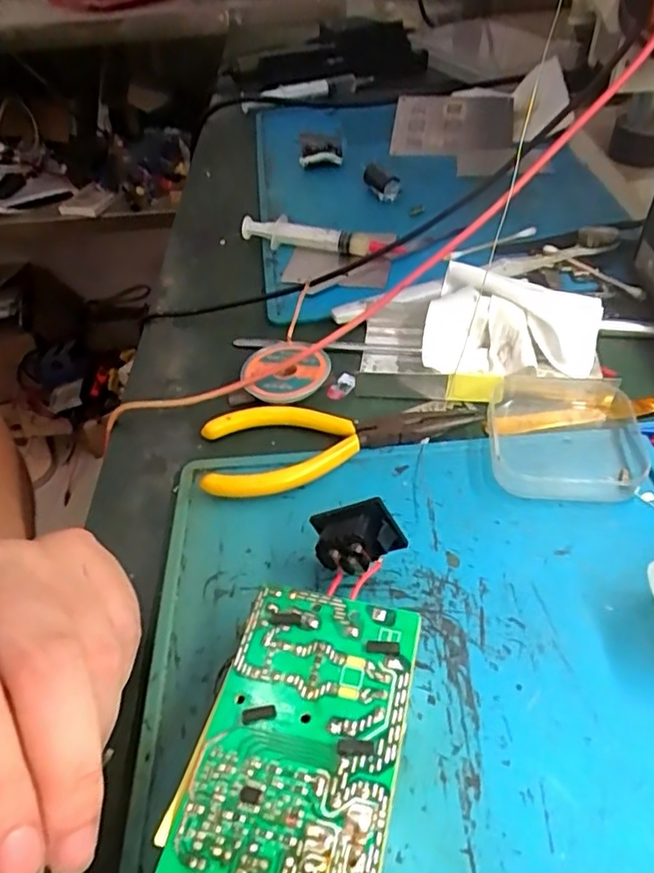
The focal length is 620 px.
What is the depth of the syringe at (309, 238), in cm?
41.8
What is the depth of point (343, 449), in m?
0.287
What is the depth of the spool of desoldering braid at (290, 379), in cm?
32.4
